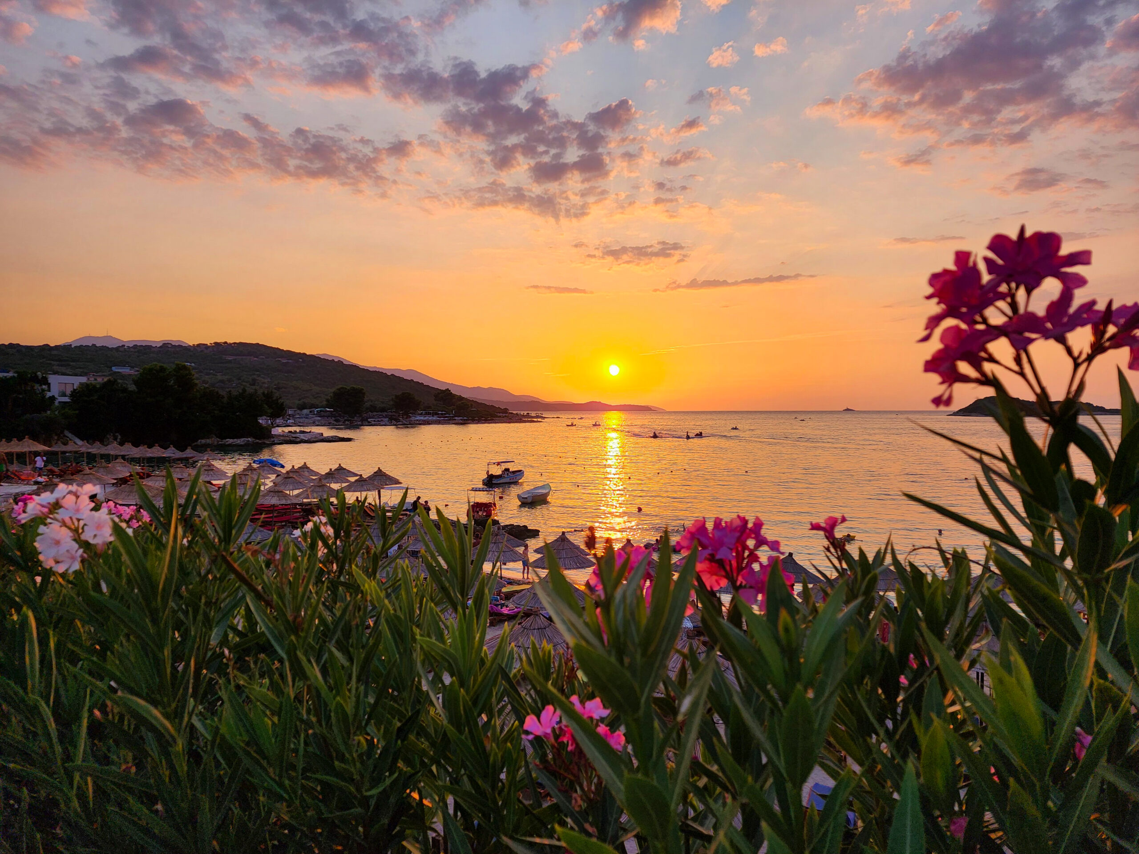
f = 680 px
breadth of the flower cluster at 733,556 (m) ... 0.130
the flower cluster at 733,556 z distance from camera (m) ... 0.758
